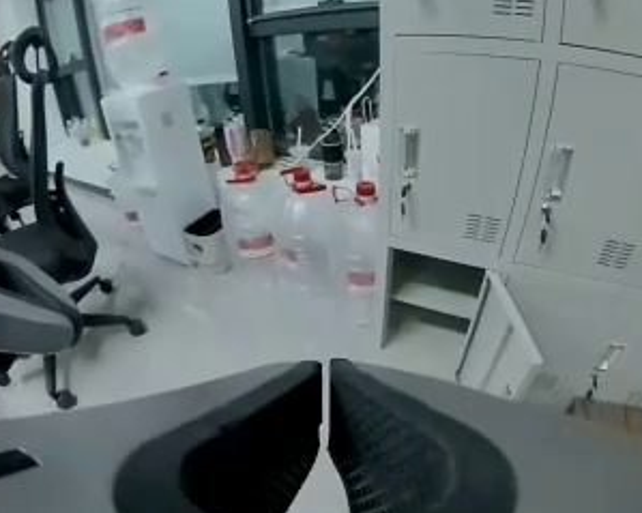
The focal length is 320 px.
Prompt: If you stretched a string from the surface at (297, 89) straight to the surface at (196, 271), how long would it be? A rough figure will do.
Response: I'd say 1.1 m.

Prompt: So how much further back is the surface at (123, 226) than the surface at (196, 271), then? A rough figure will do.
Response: The gap is 0.4 m.

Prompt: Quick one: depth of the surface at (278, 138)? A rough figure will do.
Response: Close to 1.8 m.

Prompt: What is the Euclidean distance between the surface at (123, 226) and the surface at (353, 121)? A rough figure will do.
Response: I'd say 1.8 m.

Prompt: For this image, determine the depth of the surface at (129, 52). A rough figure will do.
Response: It's about 1.1 m away.

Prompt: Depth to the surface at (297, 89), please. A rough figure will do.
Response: That's 1.6 m.

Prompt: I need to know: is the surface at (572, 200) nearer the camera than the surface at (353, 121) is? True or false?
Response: true

